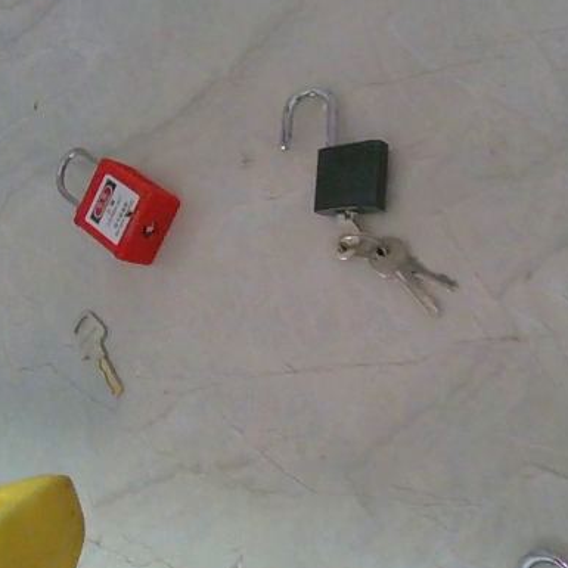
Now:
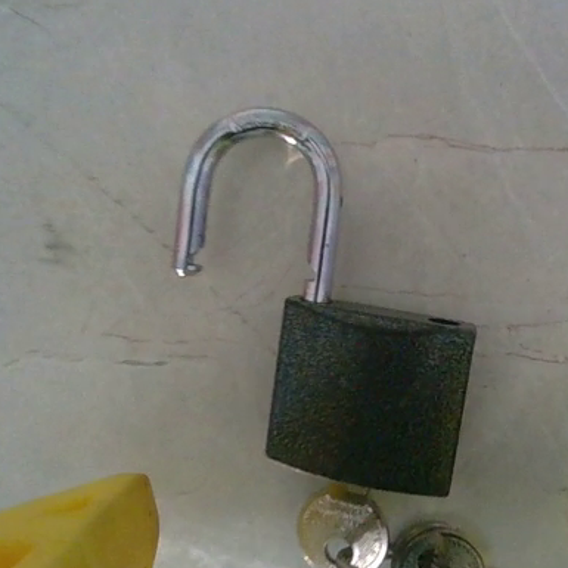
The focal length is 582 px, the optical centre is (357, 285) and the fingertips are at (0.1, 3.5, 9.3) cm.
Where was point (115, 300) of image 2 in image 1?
[265, 175]
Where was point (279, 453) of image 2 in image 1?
[318, 207]
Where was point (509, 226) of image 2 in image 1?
[404, 107]
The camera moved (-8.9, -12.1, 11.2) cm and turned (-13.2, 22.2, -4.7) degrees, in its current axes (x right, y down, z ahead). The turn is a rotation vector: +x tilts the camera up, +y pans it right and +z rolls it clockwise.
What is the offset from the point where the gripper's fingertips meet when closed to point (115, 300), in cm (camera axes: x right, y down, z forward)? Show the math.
Same point in image 1: (265, 175)
Lens distortion: small
Without the rotation = (265, 175) rotated by (13.2, -22.2, 4.7) degrees = (3, -25)
Disparity in y = -25 - 300 = -325 px
Pixels from centre = -25 - 285 = -310 px
Depth = (focal length * move down - pixels from centre * move ahead) / disparity = (582 * (-12.1) - (-310) * 11.2) / (-325) = (-7042.2 - (-3472)) / (-325) = -3570.2 / (-325) = 11.0 cm
Right of the camera = (x - centre x) * depth / focal length = (115 - 357) * 11.0 / 582 = -4.6 cm
Down from the camera = (y - centre y) * depth / focal length = (300 - 285) * 11.0 / 582 = 0.3 cm
Offset = (right, down, depth) - fingertips = (-4.6, 0.3, 11.0) - (0.1, 3.5, 9.3) = (-4.7, -3.2, 1.7) cm
Would closing now pinch that exact spot? no
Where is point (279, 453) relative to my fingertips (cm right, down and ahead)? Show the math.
Same point in image 1: (318, 207)
Lens distortion: small
Without the rotation = (318, 207) rotated by (13.2, -22.2, 4.7) degrees = (75, 30)
Disparity in y = 30 - 453 = -423 px
Pixels from centre = 30 - 285 = -255 px
Depth = (focal length * move down - pixels from centre * move ahead) / disparity = (582 * (-12.1) - (-255) * 11.2) / (-423) = (-7042.2 - (-2856)) / (-423) = -4186.2 / (-423) = 9.9 cm
Right of the camera = (x - centre x) * depth / focal length = (279 - 357) * 9.9 / 582 = -1.3 cm
Down from the camera = (y - centre y) * depth / focal length = (453 - 285) * 9.9 / 582 = 2.9 cm
Offset = (right, down, depth) - fingertips = (-1.3, 2.9, 9.9) - (0.1, 3.5, 9.3) = (-1.4, -0.6, 0.6) cm
Would closing now pinch that exact spot? maybe
